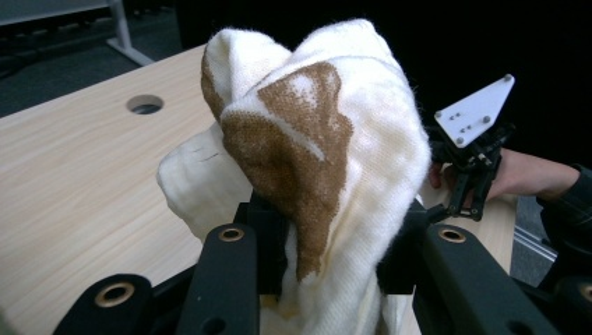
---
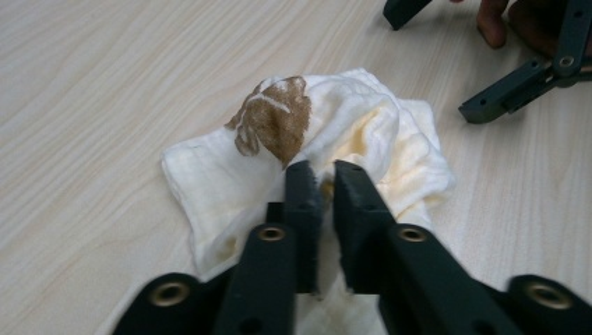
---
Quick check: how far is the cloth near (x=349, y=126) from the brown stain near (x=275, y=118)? 32 mm
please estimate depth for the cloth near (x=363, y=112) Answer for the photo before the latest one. 78 mm
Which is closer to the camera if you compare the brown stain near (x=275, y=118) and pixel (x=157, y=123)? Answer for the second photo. the brown stain near (x=275, y=118)
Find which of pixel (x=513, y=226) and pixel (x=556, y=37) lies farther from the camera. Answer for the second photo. pixel (x=556, y=37)
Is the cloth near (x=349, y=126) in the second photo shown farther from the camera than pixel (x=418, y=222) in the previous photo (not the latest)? yes
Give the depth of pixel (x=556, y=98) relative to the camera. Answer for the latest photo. 194 mm
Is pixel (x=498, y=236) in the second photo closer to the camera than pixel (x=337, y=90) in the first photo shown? no
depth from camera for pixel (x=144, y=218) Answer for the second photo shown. 143 mm
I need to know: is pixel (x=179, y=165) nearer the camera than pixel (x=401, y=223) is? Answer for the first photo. no
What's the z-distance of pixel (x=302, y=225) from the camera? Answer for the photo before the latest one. 78 mm
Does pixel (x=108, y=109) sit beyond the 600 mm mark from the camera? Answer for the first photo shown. no
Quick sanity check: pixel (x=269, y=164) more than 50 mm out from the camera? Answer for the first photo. yes
